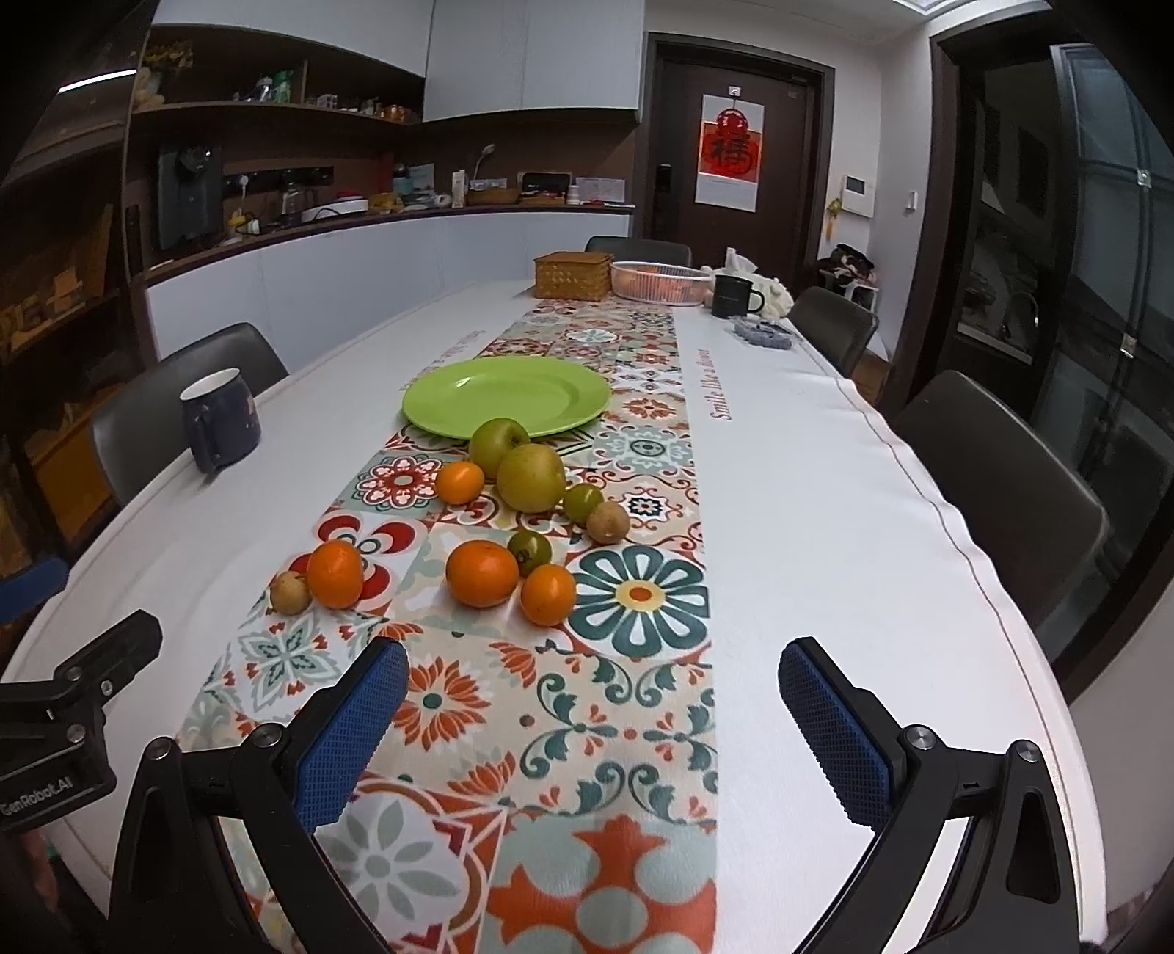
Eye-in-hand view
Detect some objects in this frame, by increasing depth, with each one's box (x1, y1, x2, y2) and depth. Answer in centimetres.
- small brown fruit: [269, 571, 311, 616]; 22.7 cm
- orange fruit: [305, 540, 364, 609]; 23.2 cm
- orange fruit: [520, 564, 576, 627]; 24.1 cm
- orange fruit: [445, 539, 519, 608]; 24.3 cm
- small green fruit: [507, 530, 552, 578]; 27.0 cm
- small brown fruit: [586, 500, 630, 544]; 29.8 cm
- green apple: [497, 443, 566, 514]; 30.8 cm
- small green fruit: [563, 483, 605, 525]; 31.8 cm
- orange fruit: [434, 461, 486, 505]; 32.3 cm
- green apple: [468, 418, 530, 481]; 33.8 cm
- black mug: [180, 368, 260, 474]; 34.4 cm
- green plate: [403, 356, 610, 440]; 49.9 cm
- black chair: [787, 286, 878, 377]; 77.1 cm
- black mug: [711, 274, 765, 318]; 90.3 cm
- woven basket: [534, 252, 613, 301]; 94.8 cm
- clear plastic basket: [611, 261, 712, 305]; 97.5 cm
- black chair: [586, 236, 692, 267]; 136.3 cm

